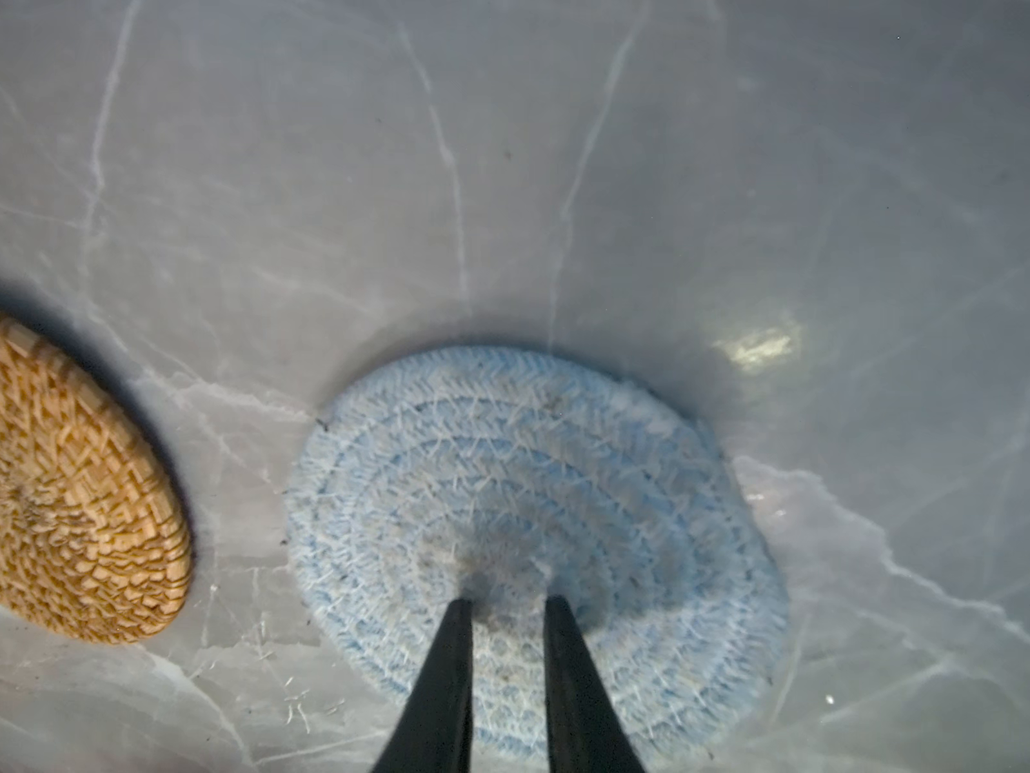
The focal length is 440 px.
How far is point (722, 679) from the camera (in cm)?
10.1
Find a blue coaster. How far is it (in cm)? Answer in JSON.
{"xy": [533, 481], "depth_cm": 8.9}
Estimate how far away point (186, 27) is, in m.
0.075
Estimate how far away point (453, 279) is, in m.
0.081
